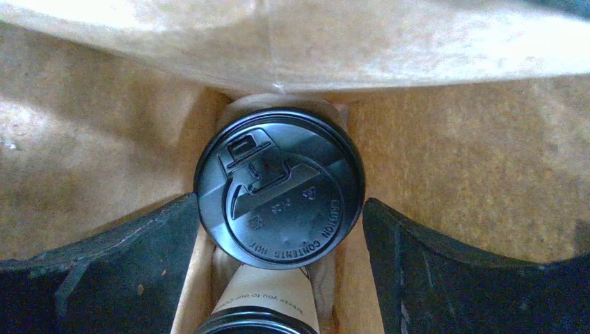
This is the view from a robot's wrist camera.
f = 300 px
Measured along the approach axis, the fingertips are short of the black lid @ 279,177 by 0.006 meters.
